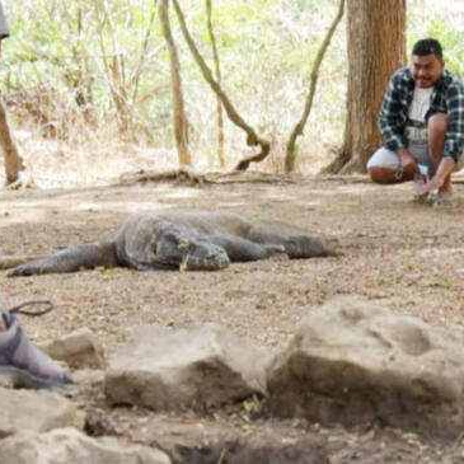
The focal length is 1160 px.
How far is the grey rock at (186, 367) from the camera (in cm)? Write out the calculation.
Edge pixels: (106, 369), (266, 366)
True span ≈ 37.2 cm
Span in the image = √((266 - 106)² + (369 - 366)²) = 160 px
Depth = focal length × true span / span in the image = 1160 × 37.2 / 160 = 269.7 cm
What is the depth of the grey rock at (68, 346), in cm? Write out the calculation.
Edge pixels: (42, 348), (101, 348)
True span ≈ 15.8 cm
Span in the image = 101 - 42 = 59 px
Depth = focal length × true span / span in the image = 1160 × 15.8 / 59 = 310.6 cm
